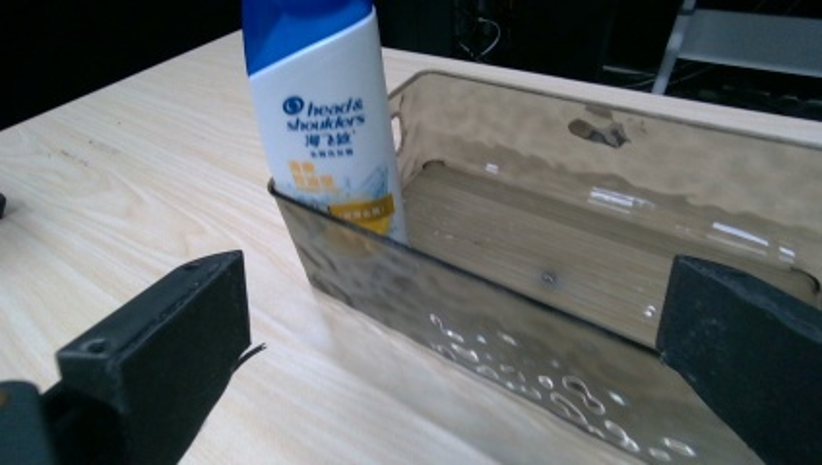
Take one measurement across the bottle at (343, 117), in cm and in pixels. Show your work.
True size ~ 5.4 cm
Edge pixels: (261, 129), (388, 112)
Apparent size = sqrt((388 - 261)**2 + (129 - 112)**2) = 128 px
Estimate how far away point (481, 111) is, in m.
0.293
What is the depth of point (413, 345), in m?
0.226
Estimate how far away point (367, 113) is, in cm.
17.2
